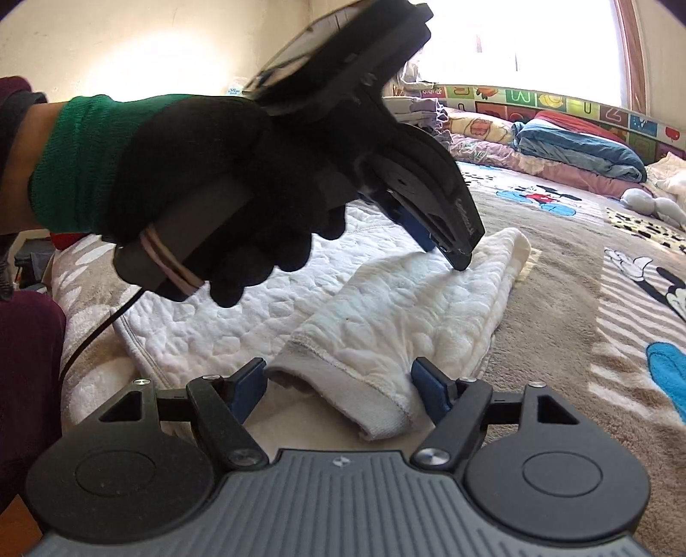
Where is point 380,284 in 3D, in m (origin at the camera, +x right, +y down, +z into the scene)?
(0.026, -0.003, 0.199)

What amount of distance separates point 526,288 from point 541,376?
0.12m

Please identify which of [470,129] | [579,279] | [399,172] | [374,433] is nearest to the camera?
[374,433]

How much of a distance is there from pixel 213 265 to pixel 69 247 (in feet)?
1.96

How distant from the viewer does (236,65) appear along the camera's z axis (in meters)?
1.66

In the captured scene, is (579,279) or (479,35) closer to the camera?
(579,279)

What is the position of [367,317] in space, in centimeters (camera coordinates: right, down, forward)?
(1.4, 1.3, 15.5)

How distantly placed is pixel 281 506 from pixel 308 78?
0.12 meters

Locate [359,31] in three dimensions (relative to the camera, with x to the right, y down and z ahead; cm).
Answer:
(0.7, -9.4, 8.8)

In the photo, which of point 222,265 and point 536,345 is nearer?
point 222,265

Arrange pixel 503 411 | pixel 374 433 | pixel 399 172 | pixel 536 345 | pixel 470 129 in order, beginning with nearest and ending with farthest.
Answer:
1. pixel 503 411
2. pixel 374 433
3. pixel 399 172
4. pixel 536 345
5. pixel 470 129

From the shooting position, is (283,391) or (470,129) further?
(470,129)

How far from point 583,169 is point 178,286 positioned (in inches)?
51.13

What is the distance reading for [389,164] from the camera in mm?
131

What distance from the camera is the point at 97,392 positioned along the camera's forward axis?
165 mm

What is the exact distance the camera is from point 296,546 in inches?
1.36

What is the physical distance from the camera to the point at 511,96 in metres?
1.26

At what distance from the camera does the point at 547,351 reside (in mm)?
182

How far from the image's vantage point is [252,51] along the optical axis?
1.69m

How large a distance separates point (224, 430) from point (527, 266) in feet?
1.07

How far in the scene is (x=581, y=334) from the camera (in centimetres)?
19.1

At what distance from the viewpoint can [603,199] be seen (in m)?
0.70

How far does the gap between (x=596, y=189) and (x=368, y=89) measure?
3.866 ft
